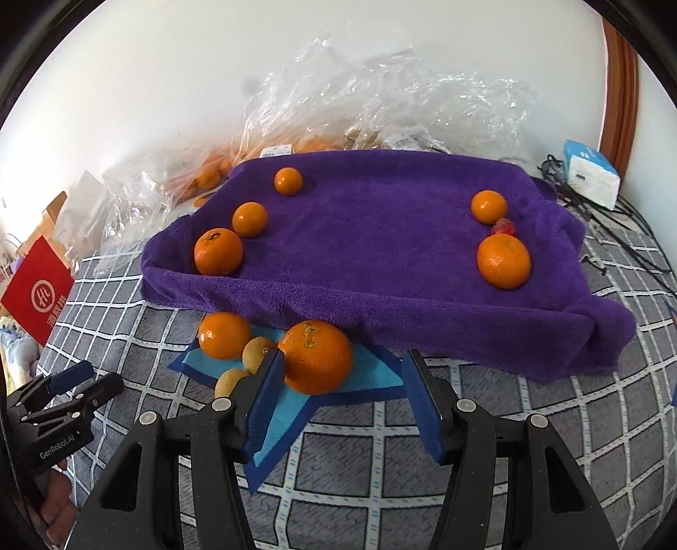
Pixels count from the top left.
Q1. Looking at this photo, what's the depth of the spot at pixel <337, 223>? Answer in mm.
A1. 227 millimetres

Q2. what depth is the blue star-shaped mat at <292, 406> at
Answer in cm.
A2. 13.4 centimetres

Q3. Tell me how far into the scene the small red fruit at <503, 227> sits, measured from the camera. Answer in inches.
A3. 6.8 inches

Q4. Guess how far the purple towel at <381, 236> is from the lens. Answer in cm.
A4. 20.9 centimetres

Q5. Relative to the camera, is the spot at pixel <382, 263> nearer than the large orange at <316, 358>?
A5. no

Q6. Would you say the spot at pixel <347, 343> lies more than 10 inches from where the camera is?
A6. no

